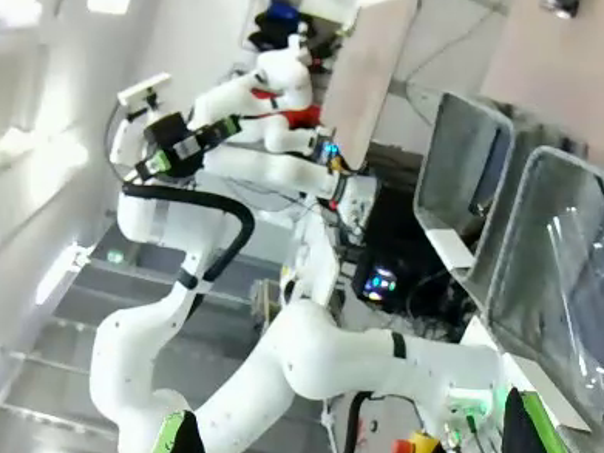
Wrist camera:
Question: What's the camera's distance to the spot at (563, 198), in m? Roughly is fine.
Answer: 0.6 meters.

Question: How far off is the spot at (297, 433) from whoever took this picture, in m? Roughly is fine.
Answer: 3.9 meters.

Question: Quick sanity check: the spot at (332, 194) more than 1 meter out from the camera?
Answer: Yes.

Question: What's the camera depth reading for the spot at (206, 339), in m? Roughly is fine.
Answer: 4.7 meters.

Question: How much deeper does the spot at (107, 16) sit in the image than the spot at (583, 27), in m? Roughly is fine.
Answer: 3.3 meters.

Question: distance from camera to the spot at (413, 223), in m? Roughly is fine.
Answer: 2.0 meters.

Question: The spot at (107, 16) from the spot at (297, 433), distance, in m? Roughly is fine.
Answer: 3.5 meters.

